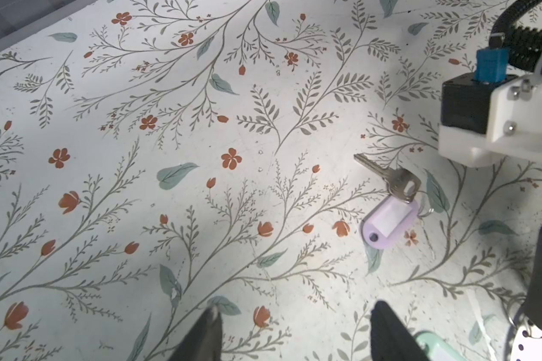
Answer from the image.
(1) Tool tip moves 2.1 inches along its heading. Still short of the lilac tag at (388, 223) afterwards? Write 1 for yes and 0 for no.
Solution: 1
(2) Is the keys at (396, 181) to the gripper's left or to its right?
Solution: Right.
